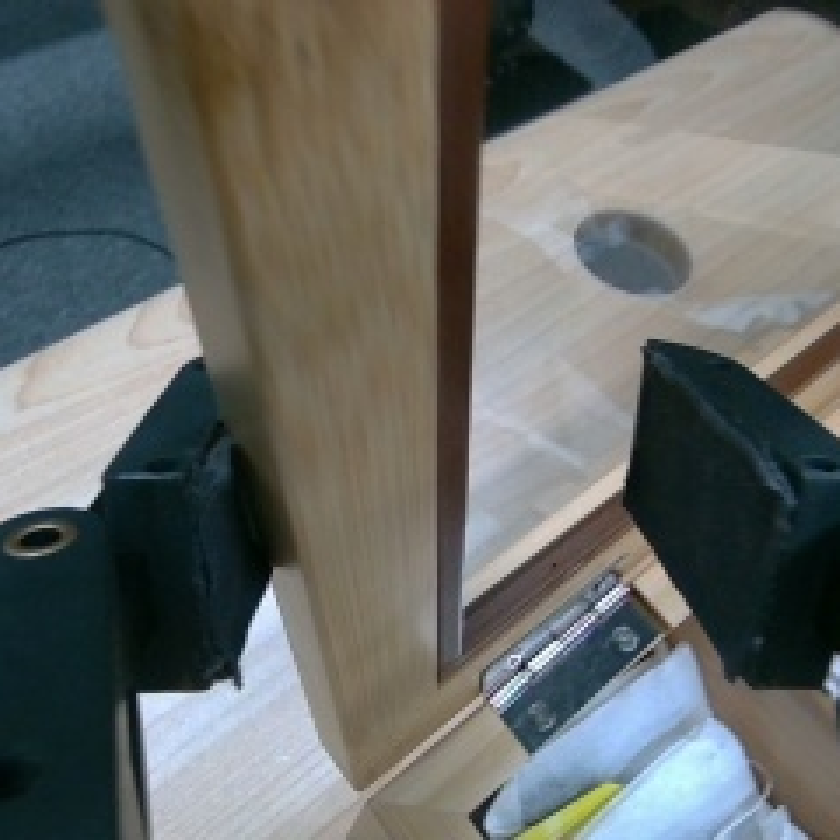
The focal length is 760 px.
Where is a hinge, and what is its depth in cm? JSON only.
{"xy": [558, 666], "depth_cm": 14.3}
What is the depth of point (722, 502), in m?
0.09
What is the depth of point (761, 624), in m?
0.08
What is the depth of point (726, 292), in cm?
31.0
